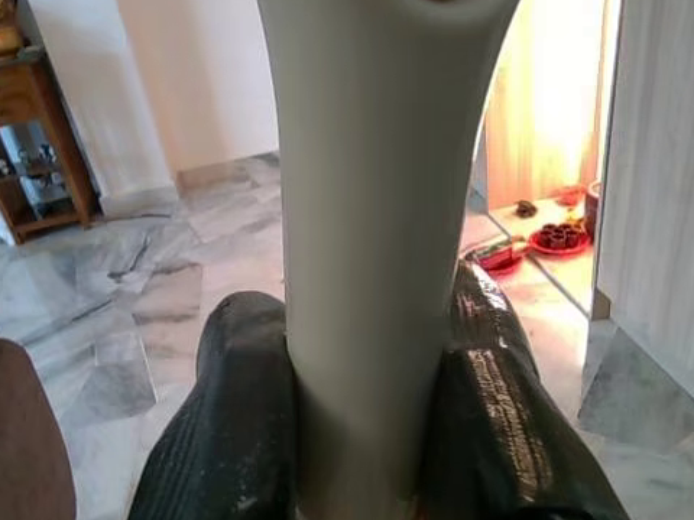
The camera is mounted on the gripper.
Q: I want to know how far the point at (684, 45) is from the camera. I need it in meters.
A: 0.943
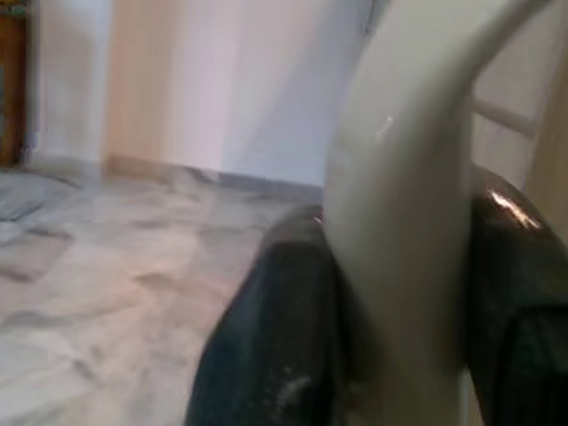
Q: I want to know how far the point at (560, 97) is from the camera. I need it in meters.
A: 0.670
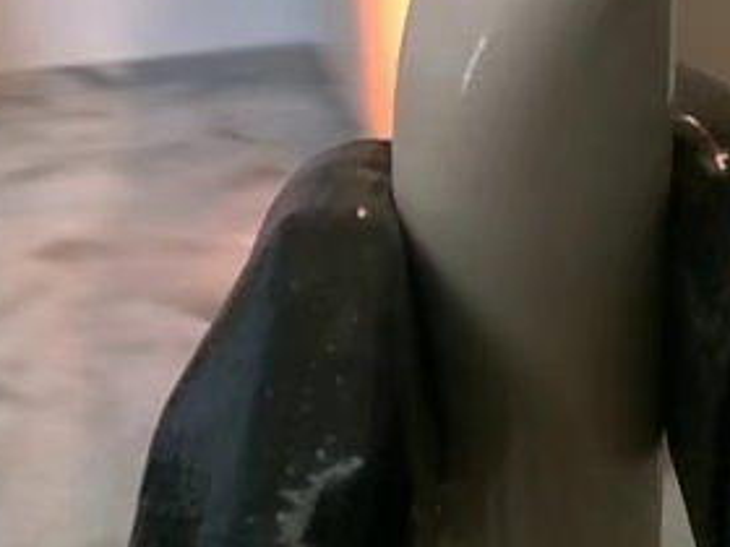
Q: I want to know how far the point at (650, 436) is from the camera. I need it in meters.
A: 0.083
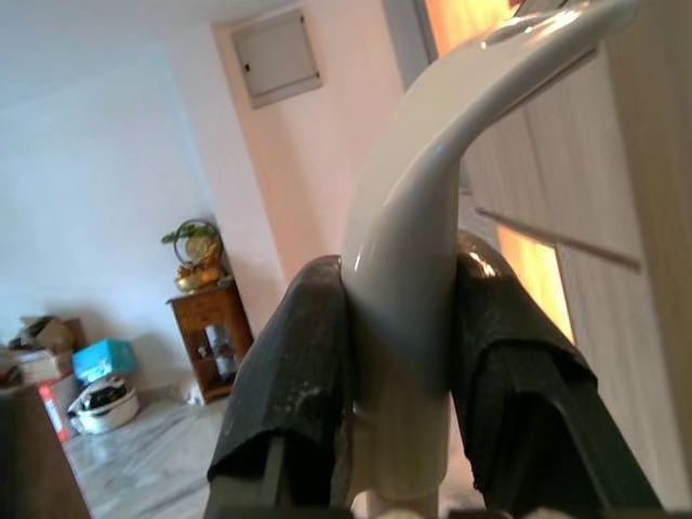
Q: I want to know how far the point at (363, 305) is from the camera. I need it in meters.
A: 0.073
